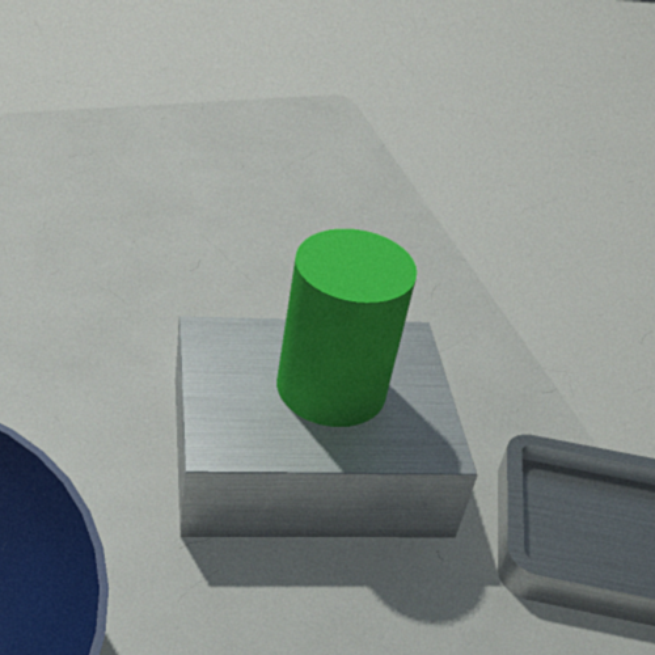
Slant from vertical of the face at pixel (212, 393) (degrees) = 90 deg
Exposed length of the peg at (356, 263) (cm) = 6.4 centimeters
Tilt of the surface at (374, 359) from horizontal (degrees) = 90 deg
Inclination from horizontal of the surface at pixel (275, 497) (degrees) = 90 deg
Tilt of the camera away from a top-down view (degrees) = 51 deg
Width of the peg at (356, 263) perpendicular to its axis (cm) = 4.5 centimeters
